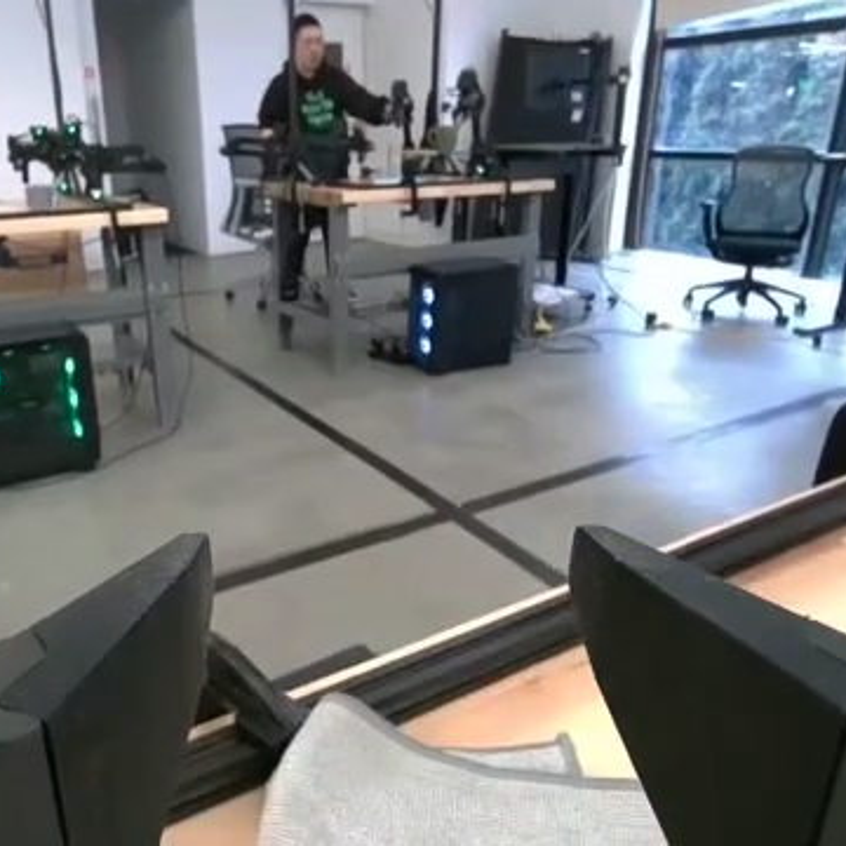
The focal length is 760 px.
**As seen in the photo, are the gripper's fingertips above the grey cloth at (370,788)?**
yes

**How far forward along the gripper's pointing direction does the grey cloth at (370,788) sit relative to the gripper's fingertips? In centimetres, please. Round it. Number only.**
13

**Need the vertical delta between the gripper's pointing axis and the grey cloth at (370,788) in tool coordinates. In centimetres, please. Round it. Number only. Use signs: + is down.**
17

